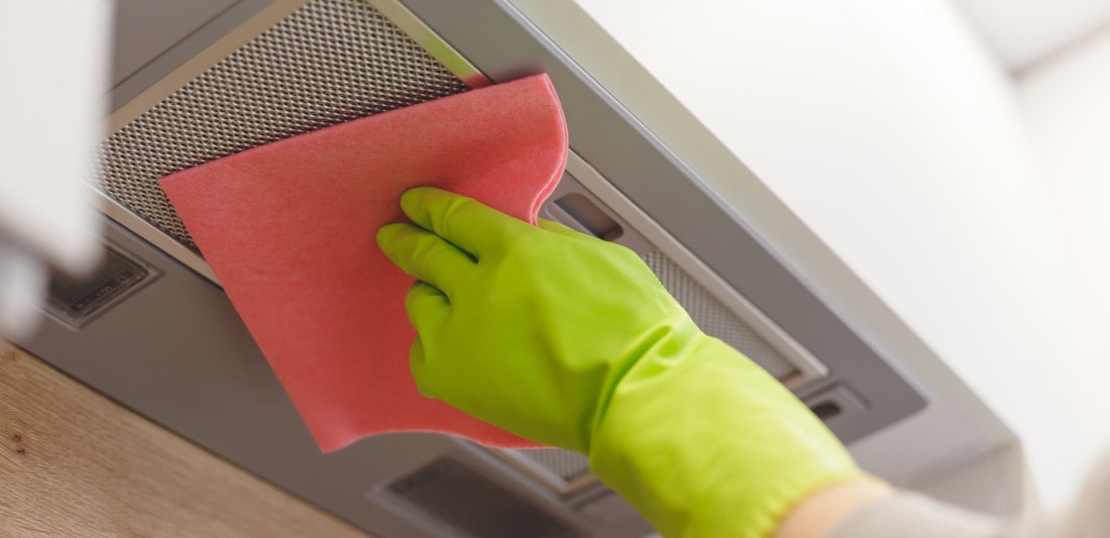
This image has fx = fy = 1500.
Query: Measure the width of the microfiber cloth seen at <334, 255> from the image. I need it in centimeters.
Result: I'd estimate 25.7 centimeters.
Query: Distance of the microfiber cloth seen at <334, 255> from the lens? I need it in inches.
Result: Roughly 37.9 inches from the viewpoint.
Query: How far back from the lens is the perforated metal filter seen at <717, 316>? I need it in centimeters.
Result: Roughly 108.4 centimeters from the viewpoint.
